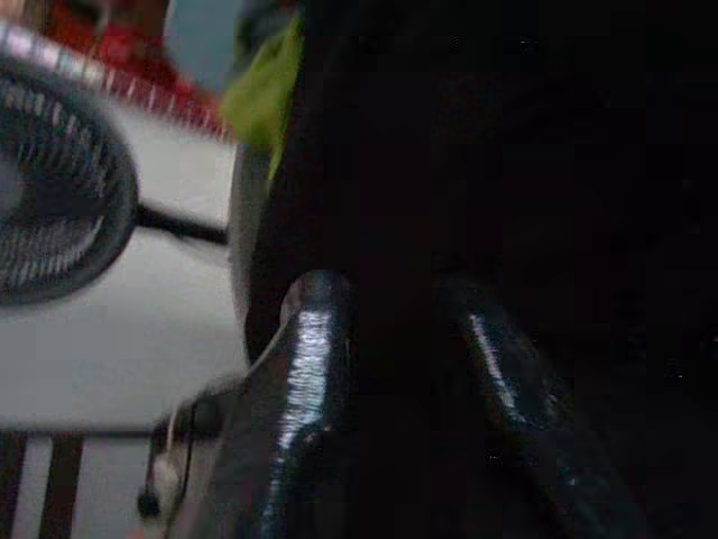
Input: Tell me the distance from the viewpoint to the spot at pixel (91, 125). Give it in inches. A rough figure will do. Tell me briefly.
Output: Maybe 19 inches.
Input: Looking at this photo, would you say the spot at pixel (31, 207) is nearer to the camera than the spot at pixel (495, 377)? Return a boolean.
Output: false
Input: Depth check: which is nearer the camera, the spot at pixel (489, 404) or the spot at pixel (191, 35)? Tell me briefly.
Output: The spot at pixel (489, 404), I think.
